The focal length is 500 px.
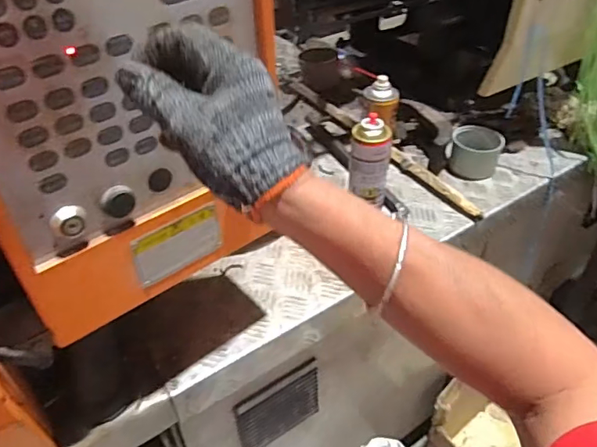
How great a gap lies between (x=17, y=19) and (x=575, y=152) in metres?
1.054

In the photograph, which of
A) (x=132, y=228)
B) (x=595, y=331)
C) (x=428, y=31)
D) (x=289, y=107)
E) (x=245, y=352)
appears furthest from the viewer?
(x=595, y=331)

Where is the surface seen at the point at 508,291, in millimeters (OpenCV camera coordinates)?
(123, 40, 293)

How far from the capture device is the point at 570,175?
1022mm

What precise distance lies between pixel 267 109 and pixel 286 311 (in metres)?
0.498

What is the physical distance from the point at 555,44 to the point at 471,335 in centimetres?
87.6

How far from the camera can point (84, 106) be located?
403mm

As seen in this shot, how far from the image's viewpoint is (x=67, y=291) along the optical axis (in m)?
0.469

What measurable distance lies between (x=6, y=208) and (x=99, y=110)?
4.20 inches

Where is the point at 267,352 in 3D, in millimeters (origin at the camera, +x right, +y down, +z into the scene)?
(-45, 185, 724)

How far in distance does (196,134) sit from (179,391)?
474 millimetres

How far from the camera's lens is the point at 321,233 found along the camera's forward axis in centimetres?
29.0

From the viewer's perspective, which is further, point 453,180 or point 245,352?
point 453,180

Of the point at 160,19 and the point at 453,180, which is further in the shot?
the point at 453,180

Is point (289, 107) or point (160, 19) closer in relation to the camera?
point (160, 19)

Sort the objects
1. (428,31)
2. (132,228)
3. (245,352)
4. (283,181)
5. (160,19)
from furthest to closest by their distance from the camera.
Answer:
(428,31)
(245,352)
(132,228)
(160,19)
(283,181)

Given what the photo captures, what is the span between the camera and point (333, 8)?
1264mm

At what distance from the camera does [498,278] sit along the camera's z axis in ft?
0.978

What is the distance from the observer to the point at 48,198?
1.384 ft

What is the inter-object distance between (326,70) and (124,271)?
2.981ft

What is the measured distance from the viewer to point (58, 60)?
37.3 cm

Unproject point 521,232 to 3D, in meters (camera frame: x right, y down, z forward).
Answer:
(0.454, 0.018, 1.023)

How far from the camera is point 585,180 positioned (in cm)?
106.1
